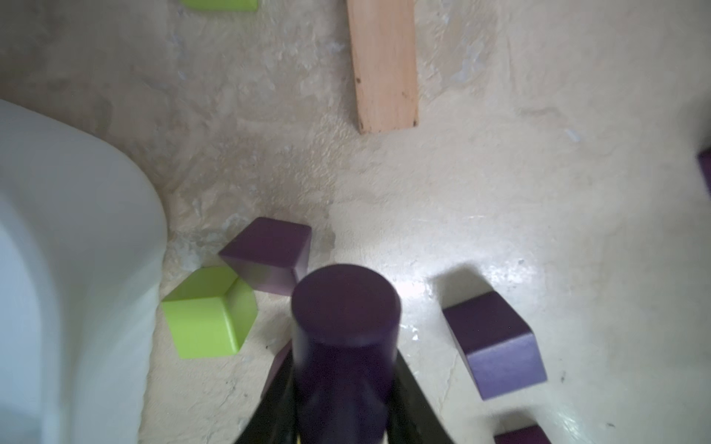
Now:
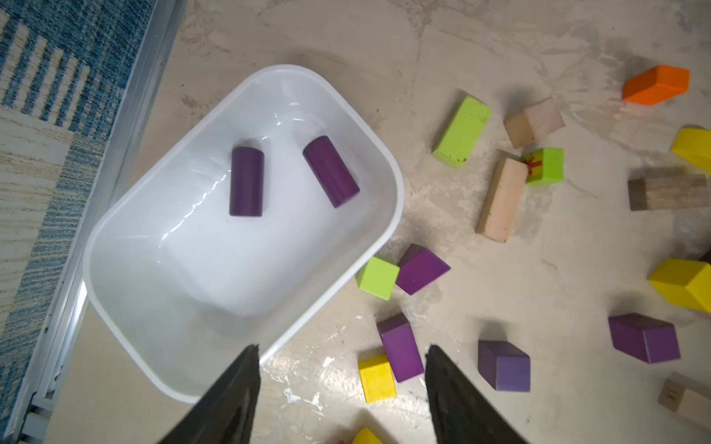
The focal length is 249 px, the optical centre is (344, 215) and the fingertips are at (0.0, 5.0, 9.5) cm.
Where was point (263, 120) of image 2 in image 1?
out of view
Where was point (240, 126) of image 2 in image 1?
out of view
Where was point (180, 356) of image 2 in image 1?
out of view
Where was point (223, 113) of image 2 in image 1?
out of view
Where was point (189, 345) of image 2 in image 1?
out of view
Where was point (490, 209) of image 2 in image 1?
[356, 70]
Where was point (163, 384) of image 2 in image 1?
out of view
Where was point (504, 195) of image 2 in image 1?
[371, 17]
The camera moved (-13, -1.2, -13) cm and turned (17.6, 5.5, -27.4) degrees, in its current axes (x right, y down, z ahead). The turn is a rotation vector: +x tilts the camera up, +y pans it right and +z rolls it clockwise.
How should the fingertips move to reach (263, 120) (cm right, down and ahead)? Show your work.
Match in image 1: out of view, so can't triangulate
Depth ≈ 23.6 cm
Right of the camera ≈ -7.6 cm
Down from the camera ≈ -8.5 cm
From the fingertips = (right, down, depth) - fingertips = (-7.6, -8.5, 23.6) - (0.0, 5.0, 9.5) = (-7.6, -13.5, 14.1) cm
If I closed now, would that point be between the fingertips? no
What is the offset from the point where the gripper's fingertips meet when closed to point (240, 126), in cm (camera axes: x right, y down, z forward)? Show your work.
Match in image 1: out of view, so can't triangulate
Depth ≈ 22.2 cm
Right of the camera ≈ -9.2 cm
Down from the camera ≈ -7.4 cm
From the fingertips = (right, down, depth) - fingertips = (-9.2, -7.4, 22.2) - (0.0, 5.0, 9.5) = (-9.2, -12.4, 12.7) cm
If I closed now, would that point be between the fingertips? no
